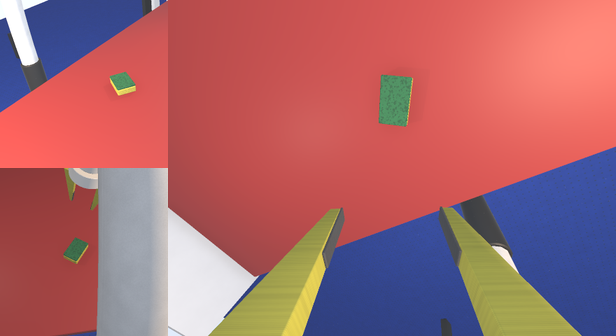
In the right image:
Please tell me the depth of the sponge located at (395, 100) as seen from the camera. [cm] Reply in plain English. It's 32.1 cm away.
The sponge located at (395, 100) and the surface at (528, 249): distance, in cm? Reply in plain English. Best guess: 153.6 cm.
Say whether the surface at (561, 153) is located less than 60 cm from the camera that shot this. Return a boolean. True
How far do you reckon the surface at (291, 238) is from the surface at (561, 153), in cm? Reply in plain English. My estimate is 78.2 cm.
